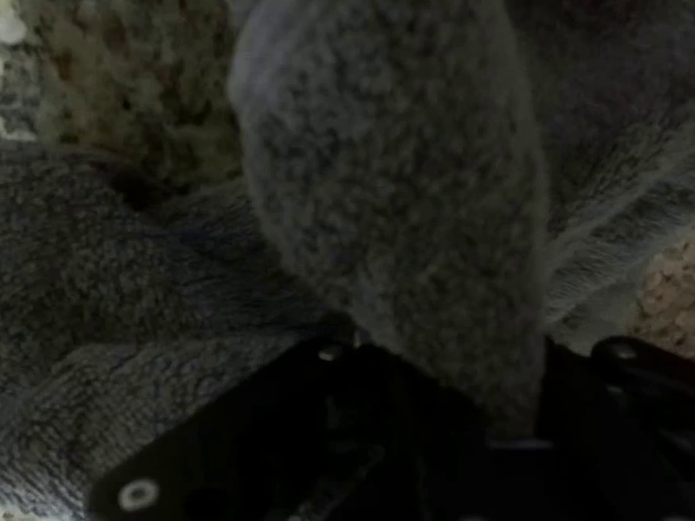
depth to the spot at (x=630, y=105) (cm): 15.4
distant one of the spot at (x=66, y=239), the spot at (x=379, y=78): spot at (x=66, y=239)
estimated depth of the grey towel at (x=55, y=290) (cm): 16.1
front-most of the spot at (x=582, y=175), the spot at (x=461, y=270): spot at (x=461, y=270)
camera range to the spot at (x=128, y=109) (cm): 20.5
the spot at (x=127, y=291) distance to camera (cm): 16.3
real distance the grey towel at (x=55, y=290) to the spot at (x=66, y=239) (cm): 1.5
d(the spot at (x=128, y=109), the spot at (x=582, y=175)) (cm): 15.0
